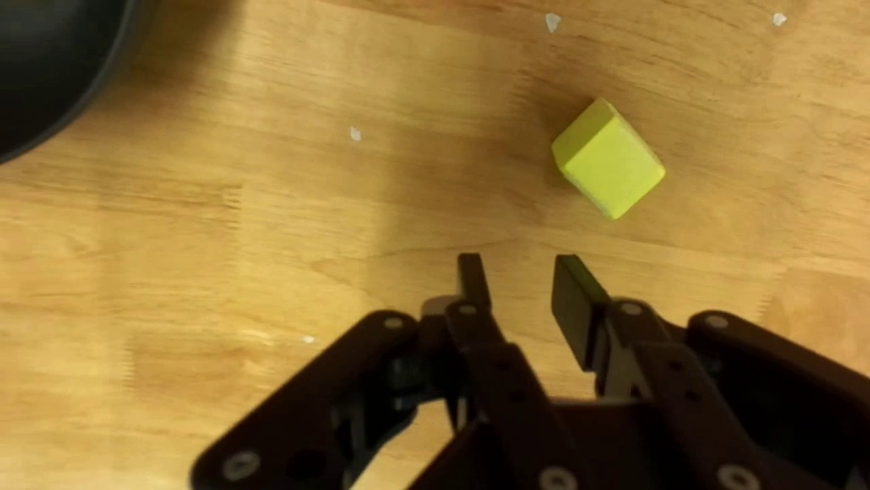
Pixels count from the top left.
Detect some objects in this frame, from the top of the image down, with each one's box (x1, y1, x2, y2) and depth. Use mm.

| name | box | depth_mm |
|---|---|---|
| black bowl | [0, 0, 156, 163] | 186 |
| yellow cube block | [552, 98, 665, 219] | 192 |

